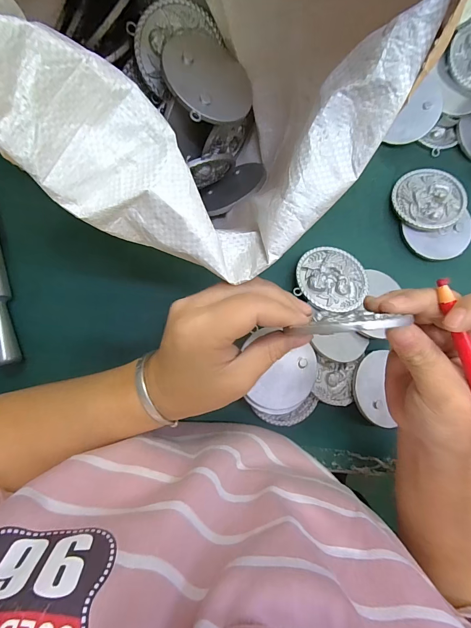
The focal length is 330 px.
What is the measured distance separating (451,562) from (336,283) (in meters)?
0.236

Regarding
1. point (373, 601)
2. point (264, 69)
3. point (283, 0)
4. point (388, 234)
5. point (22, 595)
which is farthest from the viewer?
point (388, 234)

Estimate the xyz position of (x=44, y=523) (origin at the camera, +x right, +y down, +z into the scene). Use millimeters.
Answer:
(-92, 101, 161)

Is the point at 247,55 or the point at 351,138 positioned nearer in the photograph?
the point at 351,138

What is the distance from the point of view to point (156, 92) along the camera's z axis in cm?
27.6

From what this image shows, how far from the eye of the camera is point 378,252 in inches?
14.27

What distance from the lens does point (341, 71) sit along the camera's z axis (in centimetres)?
17.3

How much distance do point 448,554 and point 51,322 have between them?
380mm

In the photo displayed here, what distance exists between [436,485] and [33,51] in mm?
329

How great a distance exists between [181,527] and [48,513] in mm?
66

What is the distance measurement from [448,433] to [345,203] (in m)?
0.248

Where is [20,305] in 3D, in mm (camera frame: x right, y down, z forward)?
(-203, -8, 313)

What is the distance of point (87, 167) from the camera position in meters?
0.166

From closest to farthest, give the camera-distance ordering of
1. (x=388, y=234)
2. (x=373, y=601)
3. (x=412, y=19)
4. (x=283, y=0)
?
(x=412, y=19), (x=373, y=601), (x=283, y=0), (x=388, y=234)

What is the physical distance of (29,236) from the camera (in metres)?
0.315

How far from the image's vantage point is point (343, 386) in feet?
1.056

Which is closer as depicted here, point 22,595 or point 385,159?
point 22,595

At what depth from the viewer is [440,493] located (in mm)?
234

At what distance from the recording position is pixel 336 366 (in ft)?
1.077

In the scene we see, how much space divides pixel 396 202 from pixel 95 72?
0.322 m

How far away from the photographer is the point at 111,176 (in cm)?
17.2

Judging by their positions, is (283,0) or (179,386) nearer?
(179,386)

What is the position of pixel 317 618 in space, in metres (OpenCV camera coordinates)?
(0.037, 0.136, 0.148)
